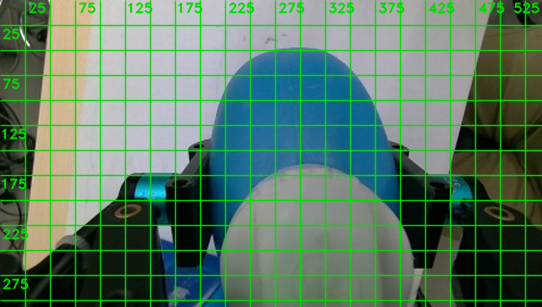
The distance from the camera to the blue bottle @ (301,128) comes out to 8 cm.
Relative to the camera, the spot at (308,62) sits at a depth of 9 cm.
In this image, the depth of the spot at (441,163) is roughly 32 cm.
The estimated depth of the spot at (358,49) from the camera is 33 cm.
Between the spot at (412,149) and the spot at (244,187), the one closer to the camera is the spot at (244,187).
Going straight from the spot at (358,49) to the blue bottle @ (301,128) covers 29 cm.
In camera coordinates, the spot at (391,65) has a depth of 32 cm.
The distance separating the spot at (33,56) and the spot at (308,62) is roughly 158 cm.
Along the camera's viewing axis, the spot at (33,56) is 121 cm out.
